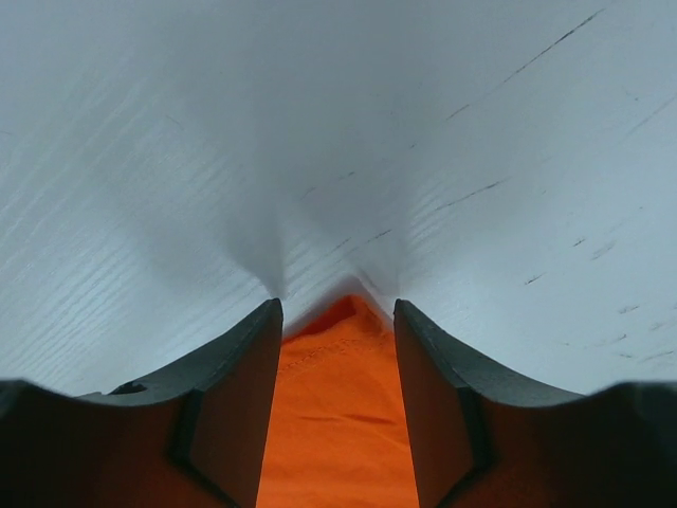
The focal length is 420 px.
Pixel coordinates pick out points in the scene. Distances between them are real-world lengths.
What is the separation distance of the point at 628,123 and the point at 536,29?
44 millimetres

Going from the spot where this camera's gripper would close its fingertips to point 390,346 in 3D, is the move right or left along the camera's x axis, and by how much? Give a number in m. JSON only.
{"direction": "right", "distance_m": 0.024}

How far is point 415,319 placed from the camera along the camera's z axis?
0.397ft

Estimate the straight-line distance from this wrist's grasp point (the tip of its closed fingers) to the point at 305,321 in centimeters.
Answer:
2.1

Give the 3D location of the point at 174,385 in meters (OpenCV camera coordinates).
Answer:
(-0.029, 0.023, 0.075)

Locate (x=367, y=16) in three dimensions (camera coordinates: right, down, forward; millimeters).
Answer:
(8, -64, 109)

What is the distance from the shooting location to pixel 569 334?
6.98 inches

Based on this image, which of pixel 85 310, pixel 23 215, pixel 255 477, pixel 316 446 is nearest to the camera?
pixel 255 477

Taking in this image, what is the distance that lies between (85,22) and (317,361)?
138mm

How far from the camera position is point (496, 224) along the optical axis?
0.15 m

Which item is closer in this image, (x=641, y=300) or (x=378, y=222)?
(x=378, y=222)

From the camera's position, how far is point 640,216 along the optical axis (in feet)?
0.48

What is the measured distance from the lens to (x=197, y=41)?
110 millimetres

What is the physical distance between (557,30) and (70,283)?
17.6 centimetres

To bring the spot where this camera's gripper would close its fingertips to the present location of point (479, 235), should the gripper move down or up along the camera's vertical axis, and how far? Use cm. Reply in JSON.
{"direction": "up", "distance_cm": 2.6}

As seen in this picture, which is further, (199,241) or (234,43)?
(199,241)

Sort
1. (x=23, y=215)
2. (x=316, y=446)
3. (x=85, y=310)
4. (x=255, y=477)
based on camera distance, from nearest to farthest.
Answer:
1. (x=255, y=477)
2. (x=23, y=215)
3. (x=85, y=310)
4. (x=316, y=446)

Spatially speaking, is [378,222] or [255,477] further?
[378,222]

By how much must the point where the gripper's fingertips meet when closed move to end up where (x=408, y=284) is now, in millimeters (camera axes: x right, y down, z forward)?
(29, -8, 9)

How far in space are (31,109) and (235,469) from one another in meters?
0.11

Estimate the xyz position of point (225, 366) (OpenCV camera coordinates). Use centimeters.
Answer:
(-2.3, 2.2, 8.7)

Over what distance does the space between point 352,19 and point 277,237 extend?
7.0 centimetres

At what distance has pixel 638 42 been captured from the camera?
0.379ft

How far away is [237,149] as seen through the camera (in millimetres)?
127

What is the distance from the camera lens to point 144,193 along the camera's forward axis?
0.13 metres

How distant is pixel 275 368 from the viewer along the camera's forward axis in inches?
5.45

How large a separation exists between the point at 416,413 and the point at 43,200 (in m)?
0.13
